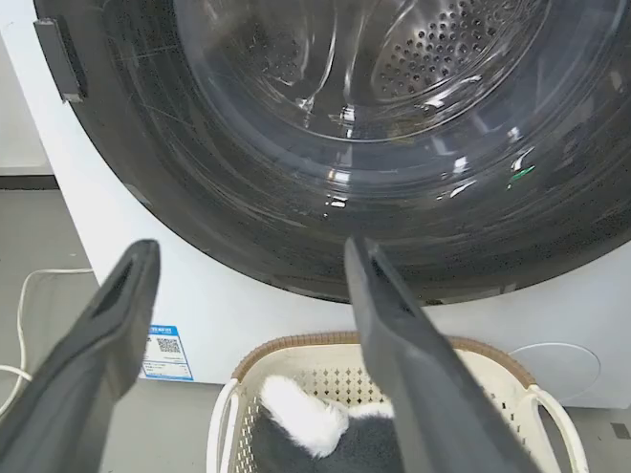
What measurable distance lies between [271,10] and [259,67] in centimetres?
4.7

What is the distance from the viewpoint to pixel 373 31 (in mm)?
373

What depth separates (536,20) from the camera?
1.158 ft

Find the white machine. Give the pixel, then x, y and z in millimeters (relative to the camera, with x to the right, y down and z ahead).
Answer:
(269, 322), at (-53, 98, 526)

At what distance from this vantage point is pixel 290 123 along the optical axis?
0.418 meters

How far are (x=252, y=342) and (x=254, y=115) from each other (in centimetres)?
27.5

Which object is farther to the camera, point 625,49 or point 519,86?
point 519,86

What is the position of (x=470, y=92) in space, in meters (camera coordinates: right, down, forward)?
(0.127, -0.118, 0.392)

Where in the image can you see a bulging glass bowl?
[402, 36]

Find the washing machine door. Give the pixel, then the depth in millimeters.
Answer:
[193, 161], 380 millimeters

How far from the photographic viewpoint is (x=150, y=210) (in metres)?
0.405

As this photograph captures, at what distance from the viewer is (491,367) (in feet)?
1.630

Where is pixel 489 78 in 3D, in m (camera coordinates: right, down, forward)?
(0.139, -0.126, 0.384)

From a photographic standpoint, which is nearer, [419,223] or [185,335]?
[419,223]

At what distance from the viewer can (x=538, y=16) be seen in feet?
1.153

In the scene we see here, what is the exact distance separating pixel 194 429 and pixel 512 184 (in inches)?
18.85

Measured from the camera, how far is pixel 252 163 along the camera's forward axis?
1.320ft

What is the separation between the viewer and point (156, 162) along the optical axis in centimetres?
37.5

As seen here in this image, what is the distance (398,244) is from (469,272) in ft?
0.204

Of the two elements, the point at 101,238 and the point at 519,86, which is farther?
the point at 101,238
